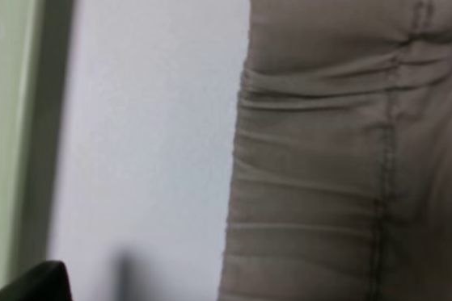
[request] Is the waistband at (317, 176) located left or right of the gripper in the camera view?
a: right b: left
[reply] a: right
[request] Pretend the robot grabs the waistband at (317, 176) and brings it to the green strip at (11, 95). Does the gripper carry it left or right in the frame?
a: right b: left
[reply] b: left
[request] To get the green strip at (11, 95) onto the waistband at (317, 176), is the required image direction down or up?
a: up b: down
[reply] b: down
